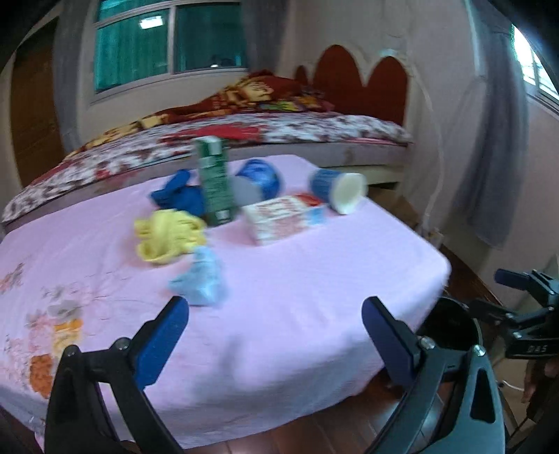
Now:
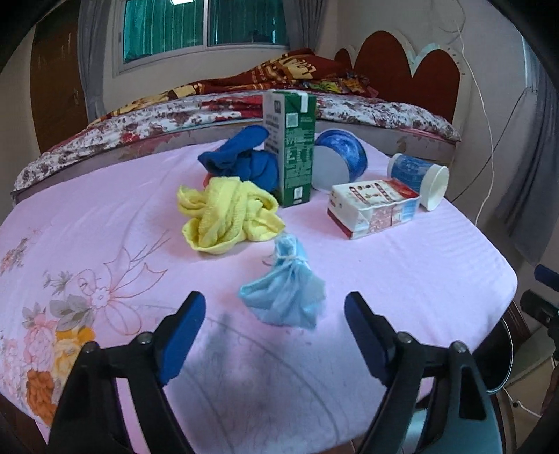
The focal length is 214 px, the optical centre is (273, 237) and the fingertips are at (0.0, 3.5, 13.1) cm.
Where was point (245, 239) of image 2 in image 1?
[181, 252]
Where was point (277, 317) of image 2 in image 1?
[191, 300]
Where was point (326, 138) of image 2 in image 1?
[246, 167]
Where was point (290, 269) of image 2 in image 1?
[198, 269]
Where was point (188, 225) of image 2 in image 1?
[140, 245]
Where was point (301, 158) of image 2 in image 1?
[220, 188]
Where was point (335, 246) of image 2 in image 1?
[247, 252]
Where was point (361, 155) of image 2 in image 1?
[275, 177]
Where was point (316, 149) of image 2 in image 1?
[235, 179]
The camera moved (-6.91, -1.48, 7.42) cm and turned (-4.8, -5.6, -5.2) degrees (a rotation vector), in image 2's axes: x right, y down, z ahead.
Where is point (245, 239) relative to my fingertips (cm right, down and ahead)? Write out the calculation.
In image 1: (181, 252)
Lens distortion: too large to triangulate
Estimated depth ≈ 20.9 cm
Right of the camera = (x - centre x) × depth / focal length = (245 - 273) × 20.9 / 214 = -2.7 cm
Down from the camera = (y - centre y) × depth / focal length = (239 - 237) × 20.9 / 214 = 0.2 cm
Offset = (right, down, depth) - fingertips = (-2.7, 0.2, 20.9) - (0.0, 3.5, 13.1) = (-2.7, -3.3, 7.8) cm
Would closing now pinch that exact spot? no
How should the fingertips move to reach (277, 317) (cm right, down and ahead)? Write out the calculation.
In image 1: (191, 300)
Lens distortion: too large to triangulate
Estimated depth ≈ 13.9 cm
Right of the camera ≈ 0.3 cm
Down from the camera ≈ 5.4 cm
Offset = (right, down, depth) - fingertips = (0.3, 5.4, 13.9) - (0.0, 3.5, 13.1) = (0.3, 1.9, 0.8) cm
Would closing now pinch that exact spot? no
